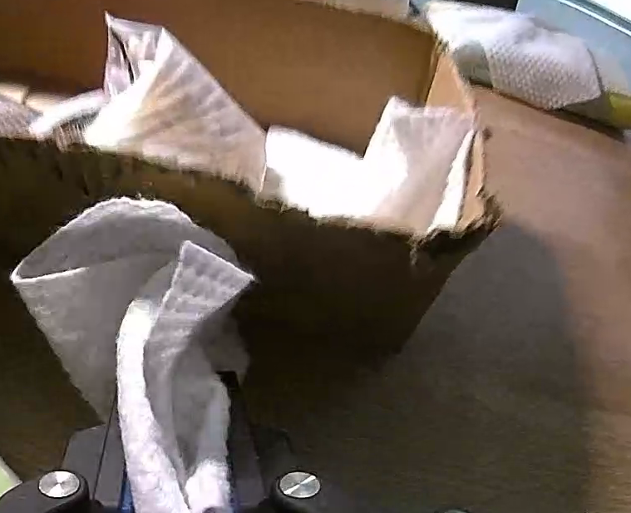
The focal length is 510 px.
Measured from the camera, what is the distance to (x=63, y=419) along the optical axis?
0.444 ft

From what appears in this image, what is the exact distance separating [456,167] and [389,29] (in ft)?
0.30

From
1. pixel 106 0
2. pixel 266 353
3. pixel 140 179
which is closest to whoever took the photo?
pixel 140 179

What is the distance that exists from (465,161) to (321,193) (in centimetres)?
6.9

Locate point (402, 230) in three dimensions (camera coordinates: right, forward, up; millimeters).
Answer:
(21, 122, 6)

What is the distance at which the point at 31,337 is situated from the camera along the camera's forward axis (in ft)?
0.49

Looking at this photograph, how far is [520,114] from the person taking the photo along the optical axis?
1.049 ft

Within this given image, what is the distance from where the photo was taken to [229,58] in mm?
224

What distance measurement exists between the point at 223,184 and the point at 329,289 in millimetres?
46

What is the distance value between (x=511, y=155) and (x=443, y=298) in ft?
0.42

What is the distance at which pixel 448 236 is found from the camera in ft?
0.40

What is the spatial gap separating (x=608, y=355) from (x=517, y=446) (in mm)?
72

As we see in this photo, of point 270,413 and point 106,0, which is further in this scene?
point 106,0

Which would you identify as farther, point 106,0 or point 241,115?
point 106,0

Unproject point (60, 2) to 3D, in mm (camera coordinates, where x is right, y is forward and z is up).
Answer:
(-120, 210, 129)

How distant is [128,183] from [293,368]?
8.1 cm

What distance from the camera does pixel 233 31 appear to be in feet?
0.71

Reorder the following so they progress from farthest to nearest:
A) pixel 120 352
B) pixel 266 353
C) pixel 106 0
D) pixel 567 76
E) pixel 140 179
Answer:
pixel 567 76
pixel 106 0
pixel 266 353
pixel 140 179
pixel 120 352

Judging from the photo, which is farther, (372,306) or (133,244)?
(372,306)

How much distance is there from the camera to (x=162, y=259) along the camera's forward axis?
4.67 inches

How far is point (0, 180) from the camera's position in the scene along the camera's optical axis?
12.9 cm

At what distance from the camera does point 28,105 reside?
0.725ft

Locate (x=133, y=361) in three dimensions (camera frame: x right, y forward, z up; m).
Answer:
(-0.035, 0.094, -0.021)
